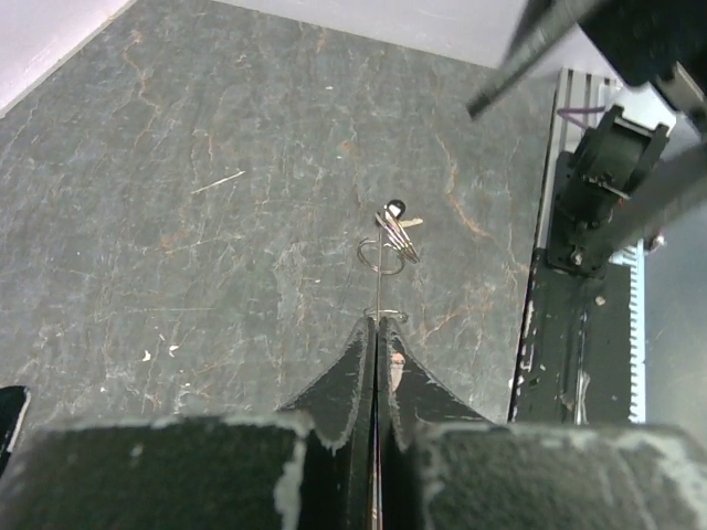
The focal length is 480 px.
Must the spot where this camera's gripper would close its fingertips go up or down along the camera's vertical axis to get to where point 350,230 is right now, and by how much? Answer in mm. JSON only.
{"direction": "up", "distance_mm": 60}

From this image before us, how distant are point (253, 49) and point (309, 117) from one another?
18.1 centimetres

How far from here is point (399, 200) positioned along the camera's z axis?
590mm

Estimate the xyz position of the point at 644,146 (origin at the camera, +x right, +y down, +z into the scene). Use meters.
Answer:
(0.290, -0.118, 0.455)

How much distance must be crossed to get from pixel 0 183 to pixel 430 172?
1.698 feet

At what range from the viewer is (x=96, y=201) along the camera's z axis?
576 mm

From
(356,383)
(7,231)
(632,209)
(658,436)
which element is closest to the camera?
(658,436)

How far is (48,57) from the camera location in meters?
0.71

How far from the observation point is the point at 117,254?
0.54 m

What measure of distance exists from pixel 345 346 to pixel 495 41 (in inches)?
22.25

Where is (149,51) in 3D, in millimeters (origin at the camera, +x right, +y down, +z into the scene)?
(-306, -323, 738)

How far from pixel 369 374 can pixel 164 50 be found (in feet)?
2.58

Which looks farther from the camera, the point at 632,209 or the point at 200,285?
the point at 200,285

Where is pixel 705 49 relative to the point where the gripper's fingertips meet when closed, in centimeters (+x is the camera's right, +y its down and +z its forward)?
(12.2, -9.9, 1.7)

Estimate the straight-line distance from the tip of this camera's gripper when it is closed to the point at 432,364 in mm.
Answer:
343

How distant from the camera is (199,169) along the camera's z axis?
1.995 feet

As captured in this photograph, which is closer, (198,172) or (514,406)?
(514,406)

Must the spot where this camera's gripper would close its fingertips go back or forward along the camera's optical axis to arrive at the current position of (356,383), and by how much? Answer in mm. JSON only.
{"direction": "back", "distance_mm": 56}

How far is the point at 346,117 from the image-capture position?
0.67 metres

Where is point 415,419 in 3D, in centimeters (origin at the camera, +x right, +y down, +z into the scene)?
(1.0, 2.4, 7.5)

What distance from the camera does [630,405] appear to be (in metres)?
0.45

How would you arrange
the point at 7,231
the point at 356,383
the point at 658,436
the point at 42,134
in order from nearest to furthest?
1. the point at 658,436
2. the point at 356,383
3. the point at 7,231
4. the point at 42,134

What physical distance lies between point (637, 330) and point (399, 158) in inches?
13.92

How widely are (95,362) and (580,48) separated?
31.07 inches

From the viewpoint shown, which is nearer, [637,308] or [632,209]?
[632,209]

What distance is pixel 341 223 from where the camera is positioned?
569 millimetres

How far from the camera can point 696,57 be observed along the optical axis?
170mm
